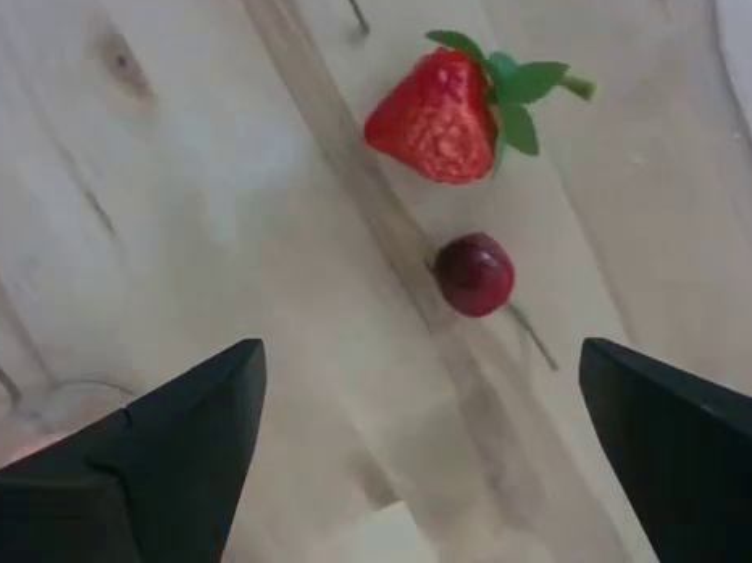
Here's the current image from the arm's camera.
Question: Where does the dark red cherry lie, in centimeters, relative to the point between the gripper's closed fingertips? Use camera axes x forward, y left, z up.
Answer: (2.8, -1.2, 1.8)

